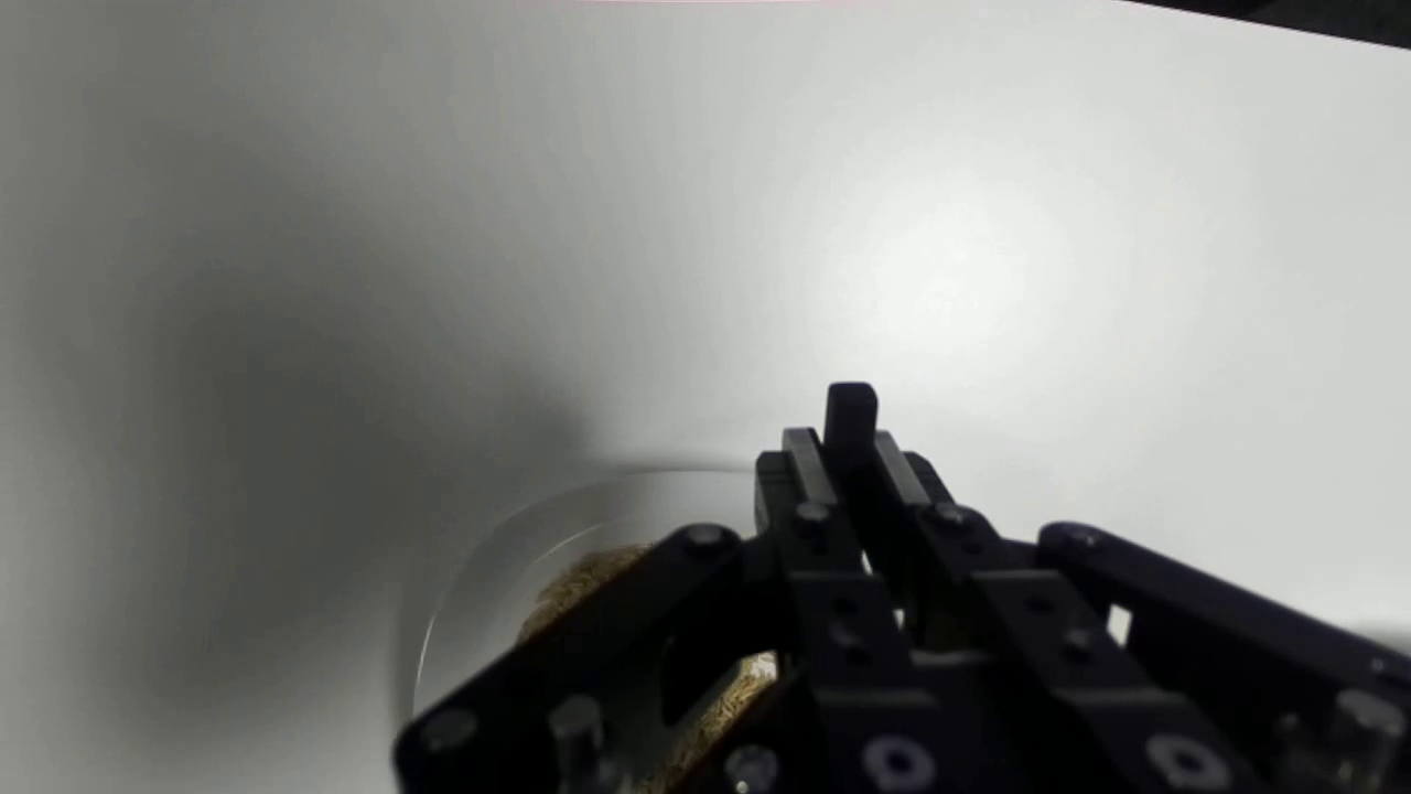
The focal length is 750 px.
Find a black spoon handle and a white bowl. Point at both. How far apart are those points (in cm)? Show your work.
Black spoon handle: pixel (850, 404), depth: about 15.6 cm
White bowl: pixel (472, 589), depth: about 28.0 cm
Offset in the image plane: about 13.4 cm
Depth offset = 28.0 - 15.6 = 12.4 cm
Distance = sqrt(offset in the image plane^2 + depth offset^2) = sqrt(13.4^2 + 12.4^2) = 18.3 cm
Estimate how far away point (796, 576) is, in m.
0.104
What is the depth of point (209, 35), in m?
0.274
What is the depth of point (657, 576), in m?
0.111
